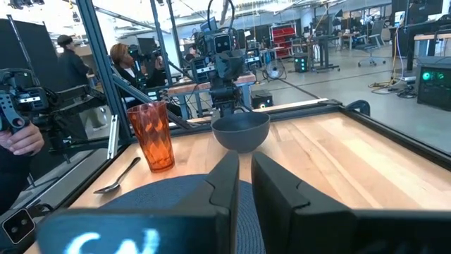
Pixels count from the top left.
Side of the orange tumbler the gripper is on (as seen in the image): right
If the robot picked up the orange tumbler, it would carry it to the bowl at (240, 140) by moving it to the right in the frame.
